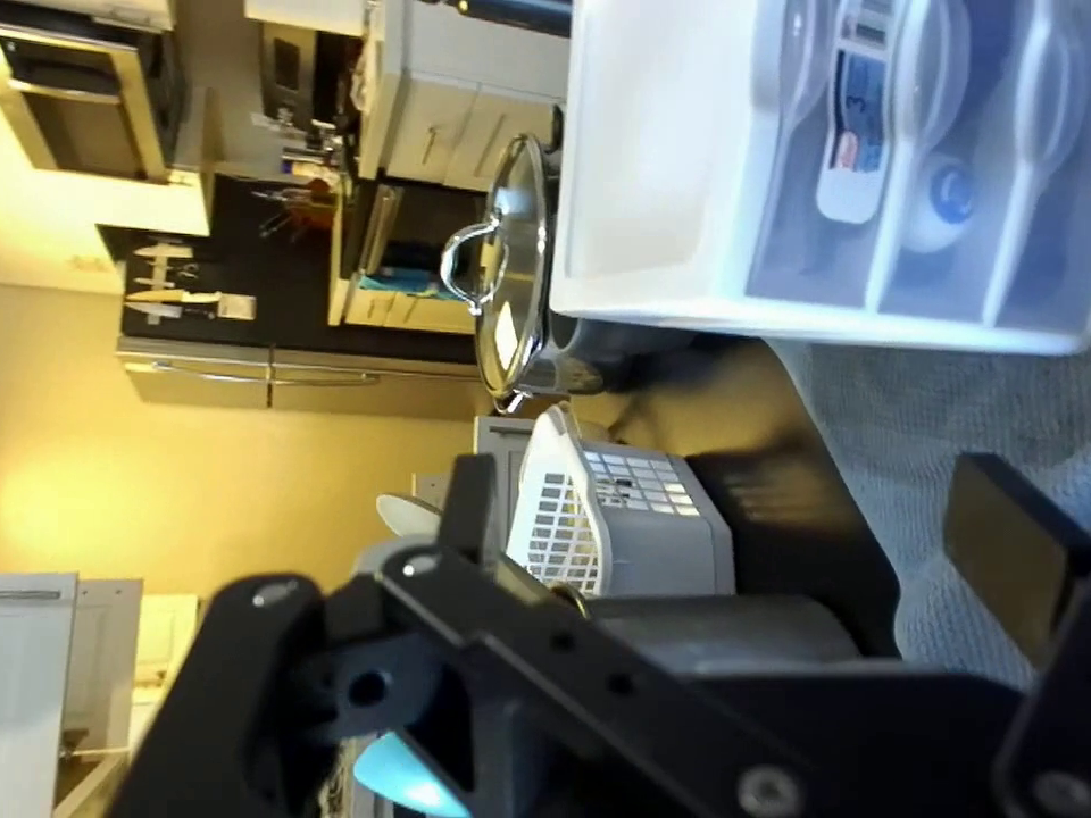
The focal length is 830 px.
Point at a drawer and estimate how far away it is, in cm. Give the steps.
Location: (438, 100)
Endpoints: (396, 120), (460, 136)
Size in pixels = √((460 - 396)² + (136 - 120)²) = 66 px
Real size ≈ 15.0 cm
Distance = focal length × real size / size in pixels = 830 × 15.0 / 66 = 188.6 cm
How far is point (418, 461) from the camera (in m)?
3.51
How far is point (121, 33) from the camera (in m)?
1.97
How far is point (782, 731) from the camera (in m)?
0.08
